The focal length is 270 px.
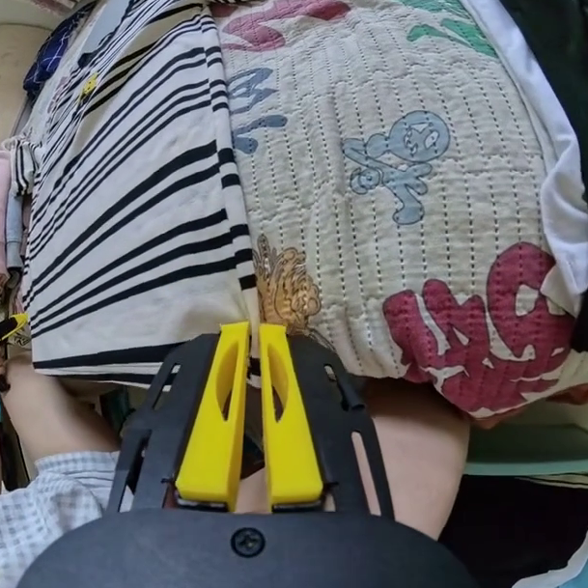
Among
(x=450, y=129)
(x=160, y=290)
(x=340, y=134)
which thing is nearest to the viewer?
(x=450, y=129)

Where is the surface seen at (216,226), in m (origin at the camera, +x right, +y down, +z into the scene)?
(-0.070, -0.064, 0.242)

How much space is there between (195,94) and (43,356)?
58.5 cm

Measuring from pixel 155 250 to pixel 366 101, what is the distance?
252 millimetres

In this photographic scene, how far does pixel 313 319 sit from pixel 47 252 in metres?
0.57

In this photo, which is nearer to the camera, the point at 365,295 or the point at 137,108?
the point at 365,295

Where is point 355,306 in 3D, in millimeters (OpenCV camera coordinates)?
(48, 9, 210)

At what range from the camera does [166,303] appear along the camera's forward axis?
0.26 m

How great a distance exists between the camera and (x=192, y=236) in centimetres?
25.2

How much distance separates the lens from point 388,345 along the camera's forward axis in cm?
20.7

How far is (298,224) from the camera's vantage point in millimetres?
222

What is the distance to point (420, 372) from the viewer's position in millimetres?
205

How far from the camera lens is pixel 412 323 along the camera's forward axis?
0.19m

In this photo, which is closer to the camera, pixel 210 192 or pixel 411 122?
pixel 411 122

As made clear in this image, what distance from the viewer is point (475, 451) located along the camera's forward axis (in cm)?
33.7

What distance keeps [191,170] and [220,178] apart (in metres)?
0.04

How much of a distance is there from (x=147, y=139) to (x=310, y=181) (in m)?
0.23

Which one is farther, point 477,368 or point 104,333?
point 104,333

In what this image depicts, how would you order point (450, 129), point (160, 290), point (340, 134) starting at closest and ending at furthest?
point (450, 129) < point (340, 134) < point (160, 290)

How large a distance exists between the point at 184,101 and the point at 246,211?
184 mm

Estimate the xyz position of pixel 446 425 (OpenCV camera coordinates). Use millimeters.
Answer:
(148, 115, 216)

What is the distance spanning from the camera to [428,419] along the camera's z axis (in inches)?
8.48

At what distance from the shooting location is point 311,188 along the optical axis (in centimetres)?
21.8
